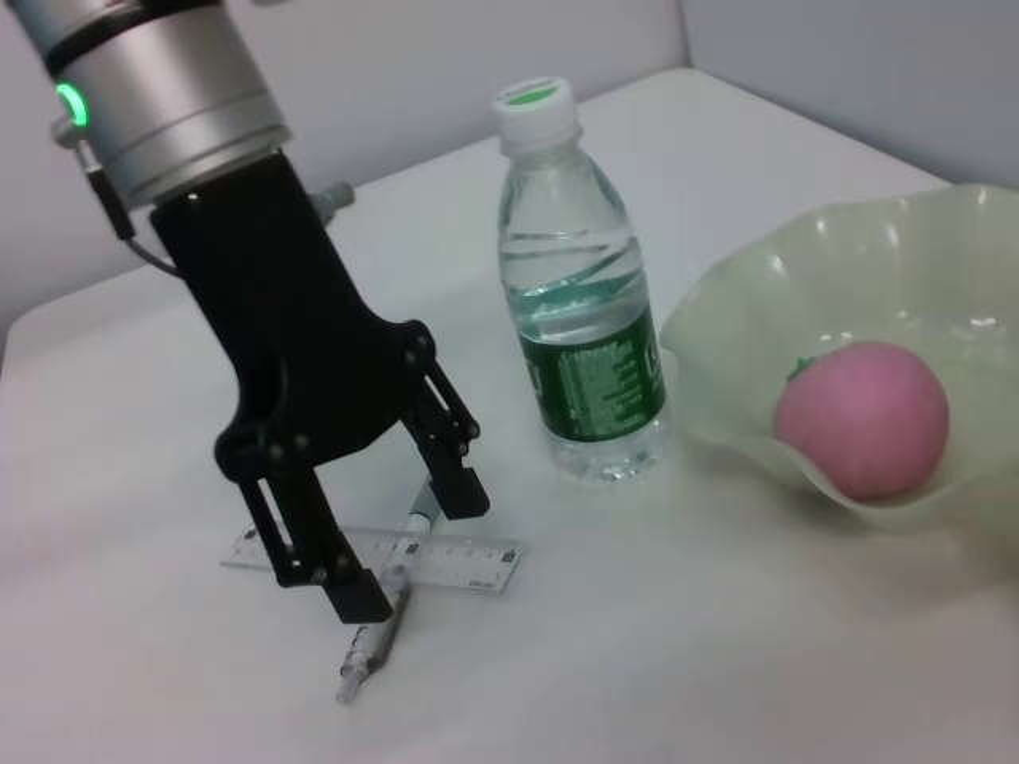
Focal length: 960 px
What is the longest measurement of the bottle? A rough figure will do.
18 cm
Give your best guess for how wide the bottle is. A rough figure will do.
6 cm
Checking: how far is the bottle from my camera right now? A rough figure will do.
39 cm
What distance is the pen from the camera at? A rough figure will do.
39 cm
